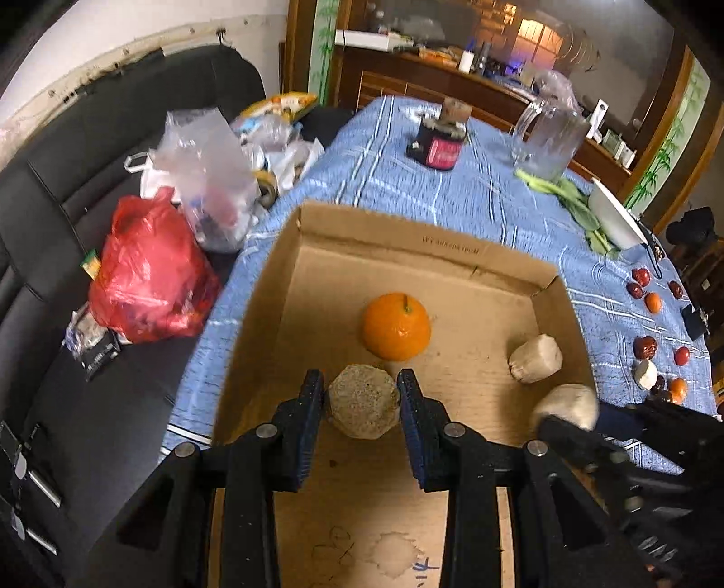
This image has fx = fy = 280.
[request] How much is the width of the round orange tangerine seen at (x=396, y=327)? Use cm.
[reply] Approx. 3.7cm.
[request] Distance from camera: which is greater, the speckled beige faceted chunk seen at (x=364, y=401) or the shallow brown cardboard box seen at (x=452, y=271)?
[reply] The shallow brown cardboard box.
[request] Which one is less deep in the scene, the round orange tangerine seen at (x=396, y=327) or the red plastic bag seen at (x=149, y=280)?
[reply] The round orange tangerine.
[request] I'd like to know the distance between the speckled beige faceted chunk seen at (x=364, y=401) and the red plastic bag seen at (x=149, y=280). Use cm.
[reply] Approx. 44.7cm.
